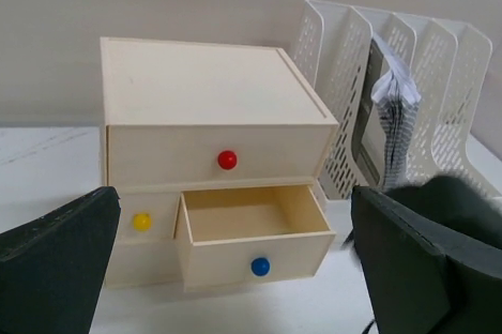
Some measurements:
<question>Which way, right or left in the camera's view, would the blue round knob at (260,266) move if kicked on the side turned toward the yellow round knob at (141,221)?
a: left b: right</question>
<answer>b: right</answer>
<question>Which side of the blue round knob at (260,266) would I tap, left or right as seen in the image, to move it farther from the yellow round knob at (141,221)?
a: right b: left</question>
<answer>b: left</answer>
